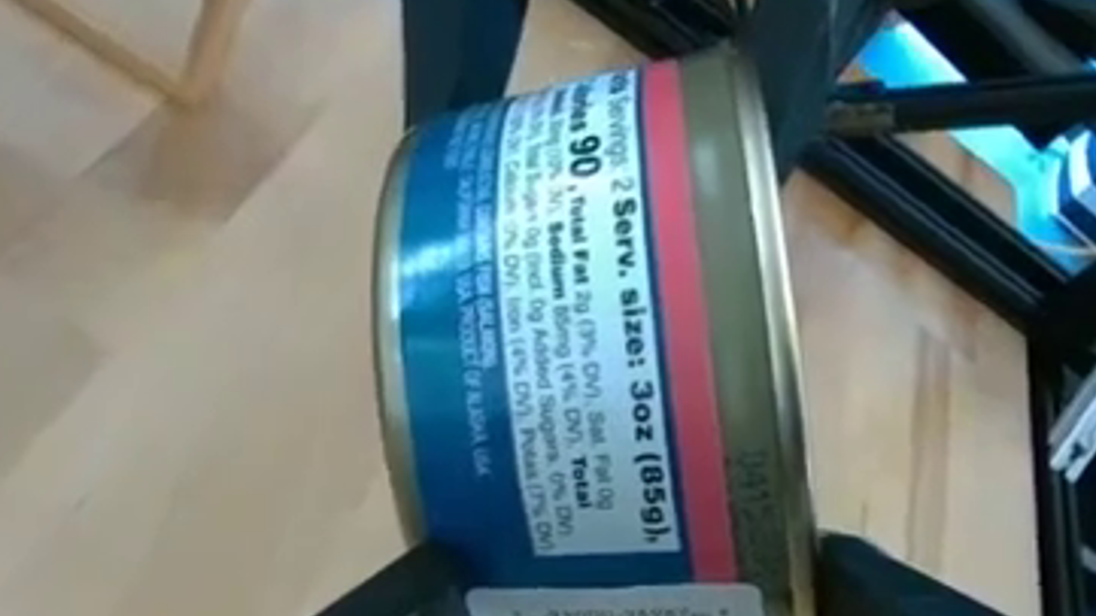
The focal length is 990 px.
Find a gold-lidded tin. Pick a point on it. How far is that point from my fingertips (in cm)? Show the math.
Where the fingertips would meet: pixel (636, 584), depth ≈ 11.0 cm
Gold-lidded tin: pixel (587, 356), depth ≈ 10.2 cm
Forward = object depth - fingertip depth = 10.2 - 11.0 = -0.8 cm
Right of the fingertips ≈ -0.6 cm
Down from the fingertips ≈ -2.5 cm
Straight-line distance = √(forward² + right² + down²) = √((-0.8)² + (-0.6)² + (-2.5)²) = 2.7 cm
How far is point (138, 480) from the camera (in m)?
0.30
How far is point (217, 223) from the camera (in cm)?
36.2
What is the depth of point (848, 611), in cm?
9.3
